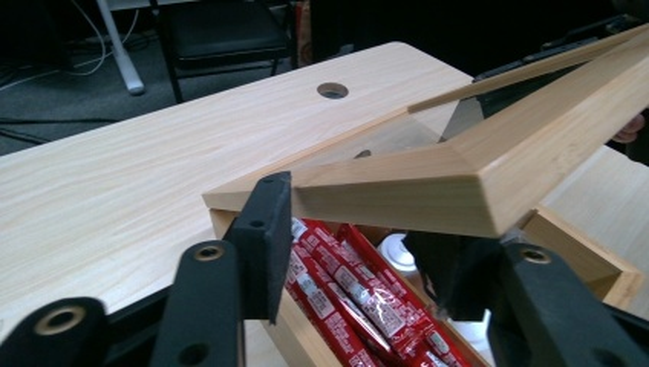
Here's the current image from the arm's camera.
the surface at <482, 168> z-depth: 66 millimeters
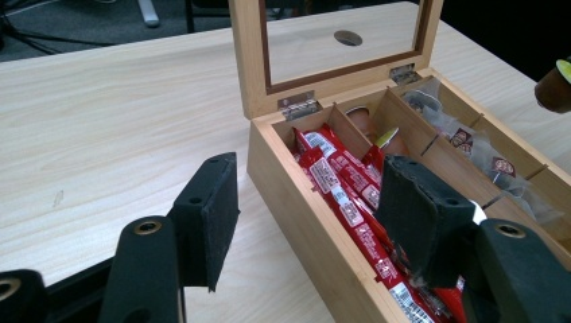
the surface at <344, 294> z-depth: 195 millimeters
